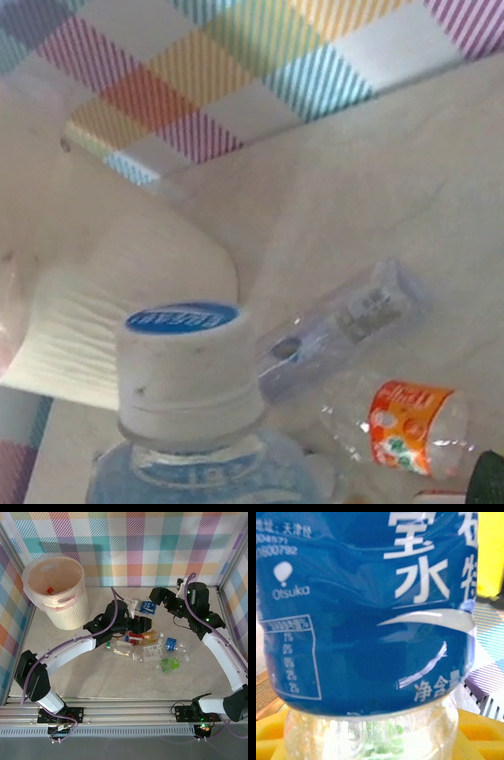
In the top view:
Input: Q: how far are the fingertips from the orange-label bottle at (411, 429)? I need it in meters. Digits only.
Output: 0.310
